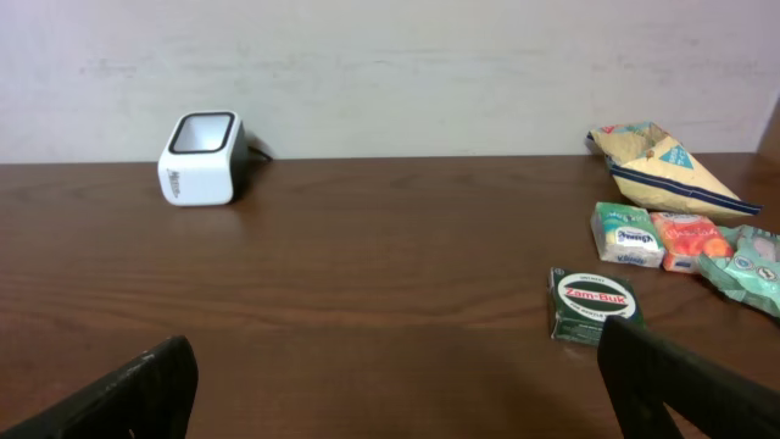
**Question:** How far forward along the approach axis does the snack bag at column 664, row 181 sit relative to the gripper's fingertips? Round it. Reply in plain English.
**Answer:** Ignoring sideways offset, the snack bag at column 664, row 181 is ahead of the fingertips along the tool axis by 31 centimeters.

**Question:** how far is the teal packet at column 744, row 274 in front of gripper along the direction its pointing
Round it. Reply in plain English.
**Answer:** The forward distance from the fingertips along the gripper's pointing direction to the teal packet at column 744, row 274 is 21 centimeters.

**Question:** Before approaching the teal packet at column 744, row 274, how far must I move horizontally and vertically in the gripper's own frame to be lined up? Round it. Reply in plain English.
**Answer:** The alignment correction needed for the teal packet at column 744, row 274 in the gripper frame is 30 centimeters to the right and 11 centimeters down.

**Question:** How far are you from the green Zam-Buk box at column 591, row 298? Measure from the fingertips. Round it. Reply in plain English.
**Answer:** The separation between the fingertips and the green Zam-Buk box measures 27 centimeters.

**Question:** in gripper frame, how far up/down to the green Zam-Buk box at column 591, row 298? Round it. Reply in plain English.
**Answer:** The TCP, moving up or down in the end effector's frame to center on the green Zam-Buk box at column 591, row 298, needs to go 11 centimeters down.

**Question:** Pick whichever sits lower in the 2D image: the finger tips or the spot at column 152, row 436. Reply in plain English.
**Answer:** In the 2D image, the spot at column 152, row 436 appears lower than the finger tips.

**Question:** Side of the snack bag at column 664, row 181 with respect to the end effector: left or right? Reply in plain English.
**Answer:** Relative to the gripper, the snack bag at column 664, row 181 is on the right.

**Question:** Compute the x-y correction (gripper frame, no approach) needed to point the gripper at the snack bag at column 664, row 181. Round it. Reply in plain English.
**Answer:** The sideways and vertical offset from the gripper's axis to the snack bag at column 664, row 181 is 28 centimeters to the right and 6 centimeters down.

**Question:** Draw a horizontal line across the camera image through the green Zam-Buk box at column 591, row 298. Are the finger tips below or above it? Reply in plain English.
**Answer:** The finger tips appear below the green Zam-Buk box at column 591, row 298 in the camera image.

